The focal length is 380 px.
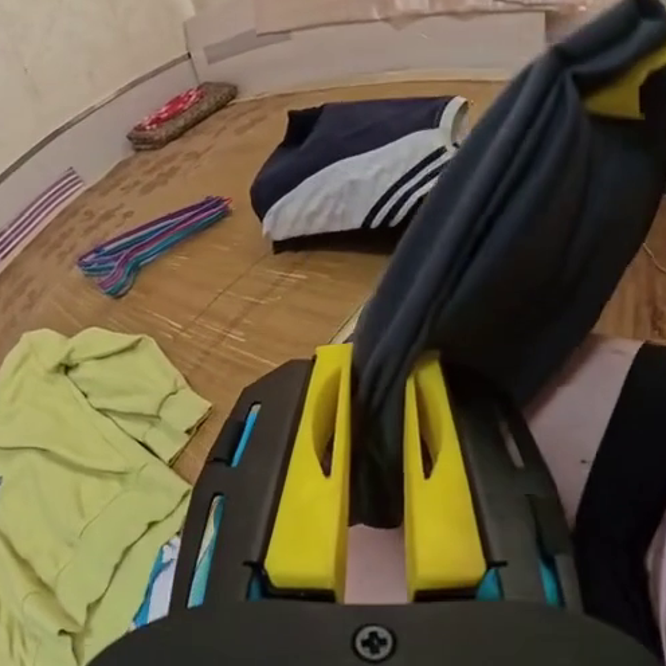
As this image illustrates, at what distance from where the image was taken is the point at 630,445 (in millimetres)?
204

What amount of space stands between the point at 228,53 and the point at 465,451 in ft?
7.42

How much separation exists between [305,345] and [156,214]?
80.3 centimetres

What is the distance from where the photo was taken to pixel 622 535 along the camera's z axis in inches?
7.27

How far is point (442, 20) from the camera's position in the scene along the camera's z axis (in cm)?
108.2

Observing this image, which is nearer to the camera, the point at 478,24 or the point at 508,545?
the point at 508,545

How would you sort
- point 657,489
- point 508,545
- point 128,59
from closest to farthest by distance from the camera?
point 508,545 → point 657,489 → point 128,59

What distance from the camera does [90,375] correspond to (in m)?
0.53

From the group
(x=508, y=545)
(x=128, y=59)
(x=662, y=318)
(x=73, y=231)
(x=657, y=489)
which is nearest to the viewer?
(x=508, y=545)

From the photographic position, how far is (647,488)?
184 millimetres

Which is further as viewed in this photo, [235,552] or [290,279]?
[290,279]

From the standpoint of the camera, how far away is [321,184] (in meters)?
0.53

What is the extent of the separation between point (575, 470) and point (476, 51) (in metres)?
1.47

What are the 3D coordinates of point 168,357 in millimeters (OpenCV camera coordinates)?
(-249, 35, 545)

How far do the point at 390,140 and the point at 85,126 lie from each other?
1.85 m

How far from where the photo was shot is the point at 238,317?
0.55m

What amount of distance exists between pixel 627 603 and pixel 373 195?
0.50m

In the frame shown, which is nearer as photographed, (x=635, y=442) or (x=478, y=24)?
(x=635, y=442)

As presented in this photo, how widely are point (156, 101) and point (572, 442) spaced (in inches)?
92.55

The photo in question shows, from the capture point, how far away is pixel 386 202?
473 millimetres

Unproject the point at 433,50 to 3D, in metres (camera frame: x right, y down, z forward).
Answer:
(0.340, -1.090, 1.182)

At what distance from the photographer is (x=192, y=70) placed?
184.4 cm

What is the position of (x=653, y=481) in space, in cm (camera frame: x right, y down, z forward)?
(21.6, 10.1, 18.3)
